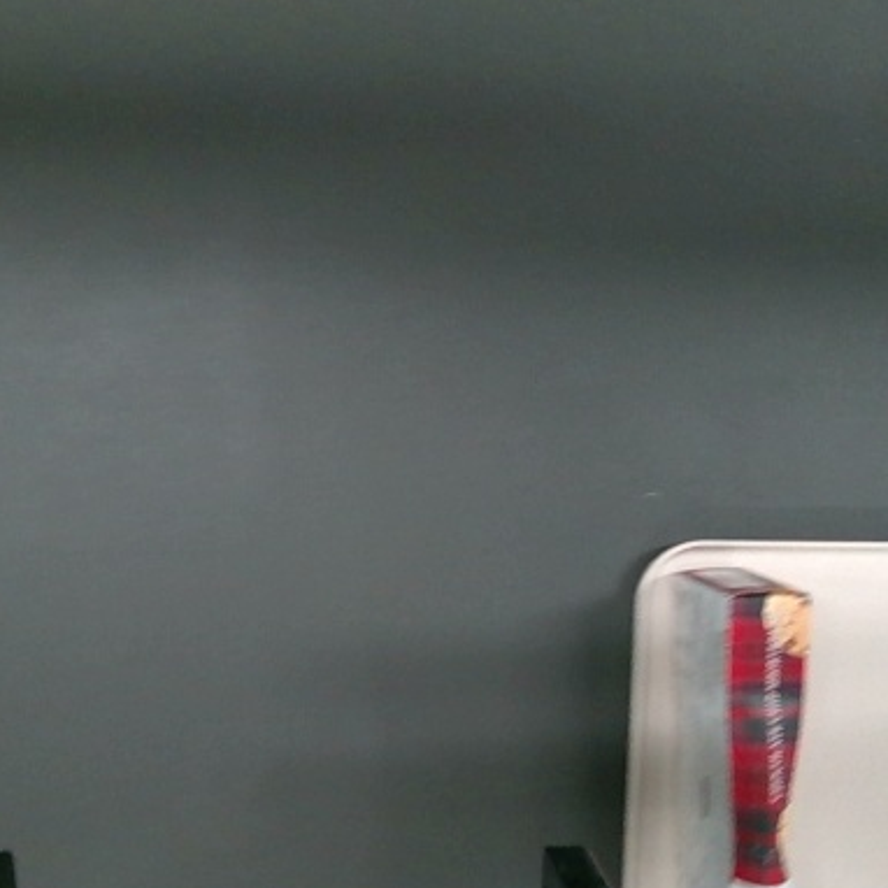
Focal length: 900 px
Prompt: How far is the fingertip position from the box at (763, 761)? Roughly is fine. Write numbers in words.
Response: thirty-three centimetres

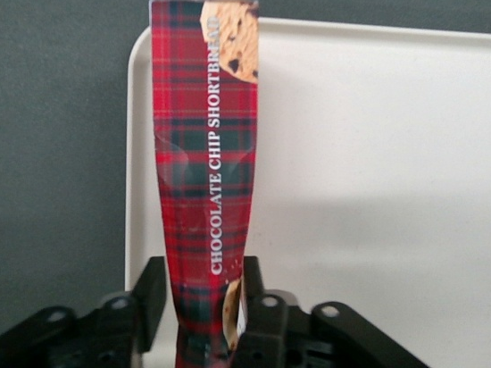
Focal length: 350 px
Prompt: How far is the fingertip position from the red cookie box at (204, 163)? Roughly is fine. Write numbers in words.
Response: seven centimetres

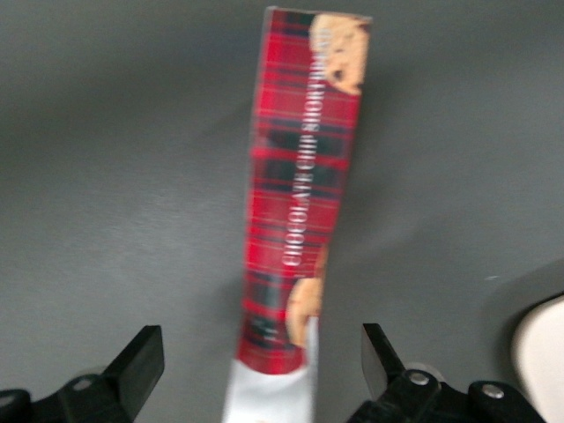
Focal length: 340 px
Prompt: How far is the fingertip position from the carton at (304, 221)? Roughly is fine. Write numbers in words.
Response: six centimetres

